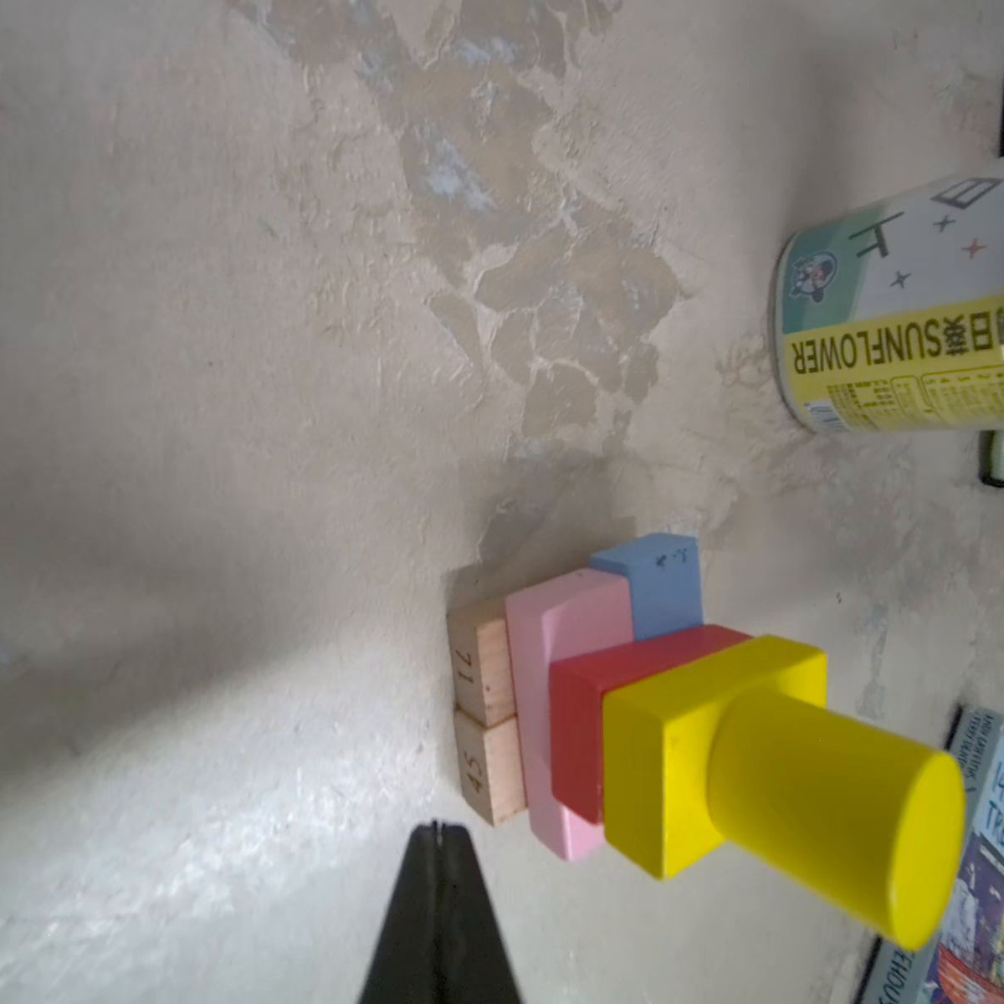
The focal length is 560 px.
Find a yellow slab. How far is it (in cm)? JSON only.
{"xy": [659, 716], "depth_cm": 10.7}
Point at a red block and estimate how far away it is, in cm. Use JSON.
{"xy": [586, 678], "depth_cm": 12.2}
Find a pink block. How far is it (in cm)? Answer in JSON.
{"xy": [570, 615], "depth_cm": 13.2}
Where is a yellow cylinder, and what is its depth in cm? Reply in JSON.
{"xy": [832, 796], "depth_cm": 9.6}
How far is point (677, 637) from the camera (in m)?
0.14
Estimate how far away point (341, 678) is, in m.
0.14
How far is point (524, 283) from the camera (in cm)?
15.9
